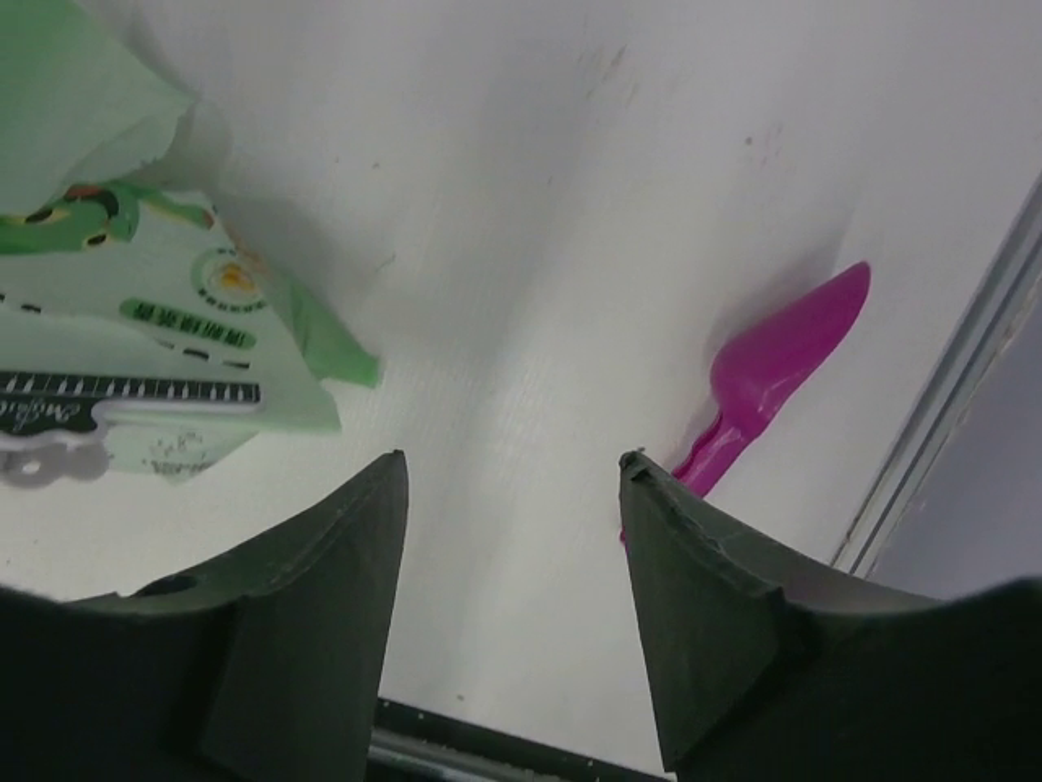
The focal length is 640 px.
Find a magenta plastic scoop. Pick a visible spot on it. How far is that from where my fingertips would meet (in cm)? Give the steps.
Where the fingertips would meet: pixel (512, 465), depth ≈ 14.9 cm
Magenta plastic scoop: pixel (761, 367), depth ≈ 37.4 cm
Forward = object depth − fingertip depth = 37.4 − 14.9 = 22.5 cm
Right of the fingertips ≈ 14.4 cm
Down from the fingertips ≈ -3.2 cm
Distance = √(forward² + right² + down²) = √(22.5² + 14.4² + (-3.2)²) = 26.9 cm
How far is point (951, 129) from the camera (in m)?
0.391
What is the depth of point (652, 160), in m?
0.387
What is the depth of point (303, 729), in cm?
7.8
